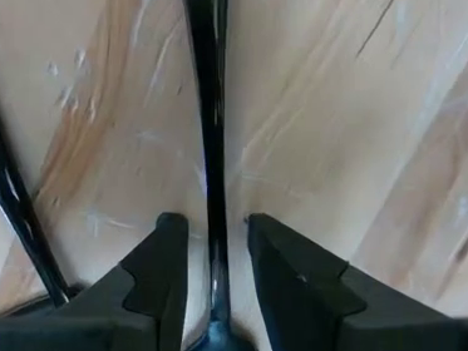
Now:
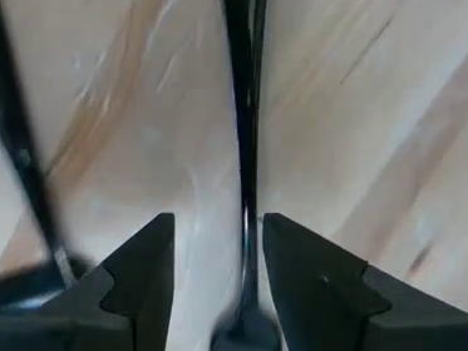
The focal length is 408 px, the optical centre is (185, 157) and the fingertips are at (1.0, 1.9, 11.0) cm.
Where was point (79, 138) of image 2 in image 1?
[67, 150]
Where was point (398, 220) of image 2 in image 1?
[438, 204]
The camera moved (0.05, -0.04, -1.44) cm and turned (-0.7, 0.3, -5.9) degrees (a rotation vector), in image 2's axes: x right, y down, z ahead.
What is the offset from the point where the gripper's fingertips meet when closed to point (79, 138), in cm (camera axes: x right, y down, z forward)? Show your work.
In image 1: (67, 150)
Lens distortion: small
With the camera's turn undone = (67, 150) rotated by (0.7, -0.3, 5.9) degrees = (66, 133)
Shift in x = 66 - 79 = -13 px
Pixels from centre = 66 - 185 = -119 px
Depth = (focal length * move right - pixels from centre * move ahead) / shift = (408 * 0.05 - (-119) * (-1.44)) / (-13) = (20.4 - 171.36) / (-13) = -150.96 / (-13) = 11.6 cm
Right of the camera = (x - centre x) * depth / focal length = (79 - 185) * 11.6 / 408 = -3.0 cm
Down from the camera = (y - centre y) * depth / focal length = (138 - 157) * 11.6 / 408 = -0.5 cm
From the fingertips = (right, down, depth) - fingertips = (-3.0, -0.5, 11.6) - (1.0, 1.9, 11.0) = (-4.0, -2.4, 0.6) cm
Is that point where the fingertips would close? no
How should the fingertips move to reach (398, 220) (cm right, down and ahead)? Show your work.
In image 1: (438, 204)
Lens distortion: small
With the camera's turn undone = (438, 204) rotated by (0.7, -0.3, 5.9) degrees = (429, 224)
Shift in x = 429 - 398 = 31 px
Pixels from centre = 429 - 185 = 244 px
Depth = (focal length * move right - pixels from centre * move ahead) / shift = (408 * 0.05 - 244 * (-1.44)) / 31 = (20.4 - (-351.36)) / 31 = 371.76 / 31 = 12.0 cm
Right of the camera = (x - centre x) * depth / focal length = (398 - 185) * 12.0 / 408 = 6.3 cm
Down from the camera = (y - centre y) * depth / focal length = (220 - 157) * 12.0 / 408 = 1.9 cm
From the fingertips = (right, down, depth) - fingertips = (6.3, 1.9, 12.0) - (1.0, 1.9, 11.0) = (5.3, 0.0, 1.0) cm
Is that point where the fingertips would close? no
